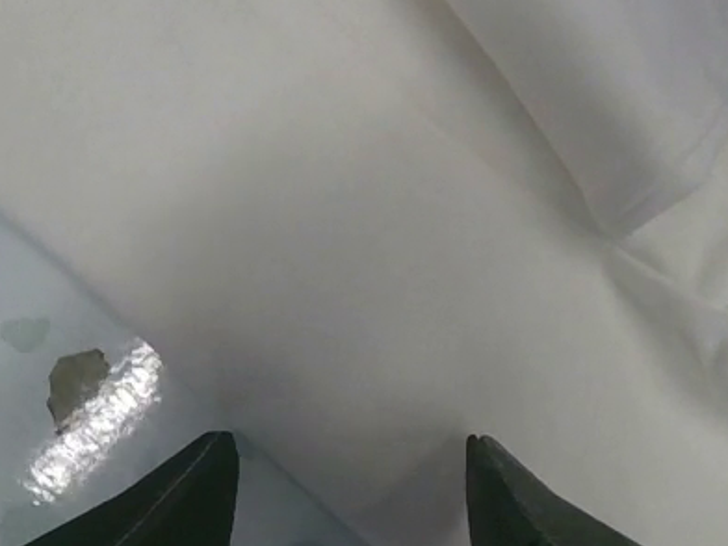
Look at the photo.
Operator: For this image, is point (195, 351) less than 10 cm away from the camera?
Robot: No
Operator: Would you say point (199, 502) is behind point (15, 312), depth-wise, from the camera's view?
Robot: No
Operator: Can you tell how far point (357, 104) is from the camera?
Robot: 15.5 cm
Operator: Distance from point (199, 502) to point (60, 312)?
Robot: 5.8 cm
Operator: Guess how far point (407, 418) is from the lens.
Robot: 15.9 cm
